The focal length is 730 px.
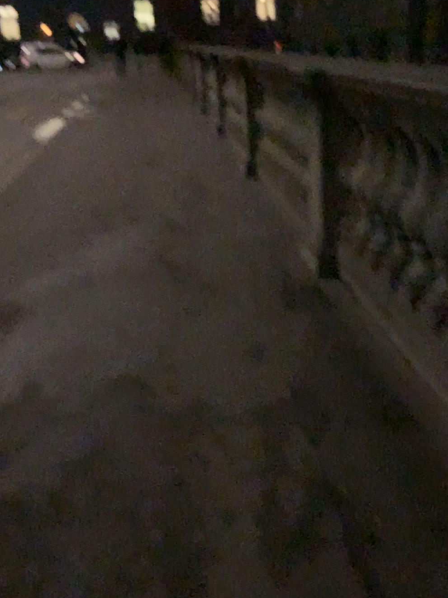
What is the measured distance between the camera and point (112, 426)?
2.55m

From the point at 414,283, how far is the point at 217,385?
870 mm

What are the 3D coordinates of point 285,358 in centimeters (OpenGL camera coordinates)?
(25, -24, -295)

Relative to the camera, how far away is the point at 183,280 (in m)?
4.02

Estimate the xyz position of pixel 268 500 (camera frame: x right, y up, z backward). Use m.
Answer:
(0.13, -0.58, -2.06)

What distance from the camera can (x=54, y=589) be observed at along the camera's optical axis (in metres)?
1.79

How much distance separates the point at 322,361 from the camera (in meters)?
2.88

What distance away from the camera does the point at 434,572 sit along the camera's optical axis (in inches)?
68.1

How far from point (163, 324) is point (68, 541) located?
1574 millimetres

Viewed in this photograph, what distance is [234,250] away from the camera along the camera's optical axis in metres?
4.48

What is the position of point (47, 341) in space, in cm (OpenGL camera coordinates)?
(-81, -20, -335)

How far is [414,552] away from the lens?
5.92 ft

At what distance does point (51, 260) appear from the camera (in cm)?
462

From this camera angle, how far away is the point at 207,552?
1881 mm

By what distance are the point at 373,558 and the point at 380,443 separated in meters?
0.54

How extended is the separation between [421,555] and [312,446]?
23.0 inches
